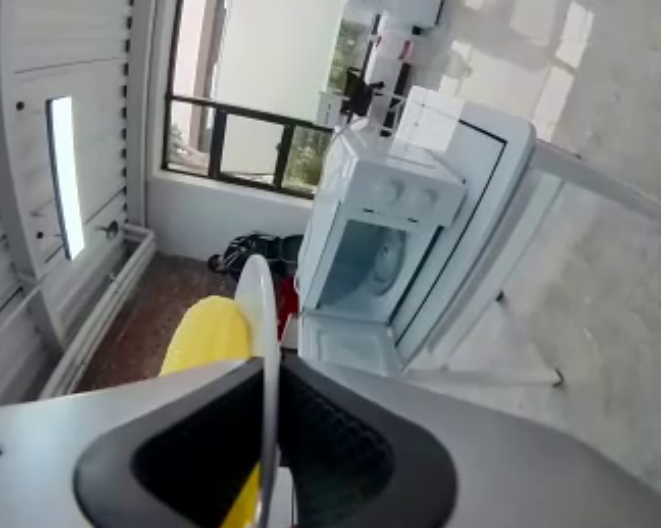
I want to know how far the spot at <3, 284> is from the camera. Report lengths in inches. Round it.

The spot at <3, 284> sits about 58 in away.

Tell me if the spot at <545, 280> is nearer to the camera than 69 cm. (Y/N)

N

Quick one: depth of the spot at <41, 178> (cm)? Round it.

Its depth is about 166 cm.

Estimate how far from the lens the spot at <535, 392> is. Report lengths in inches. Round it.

It's 45 in away.

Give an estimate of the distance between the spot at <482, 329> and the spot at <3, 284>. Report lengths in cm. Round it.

308 cm or so.

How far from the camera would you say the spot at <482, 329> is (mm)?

It's about 1576 mm away.

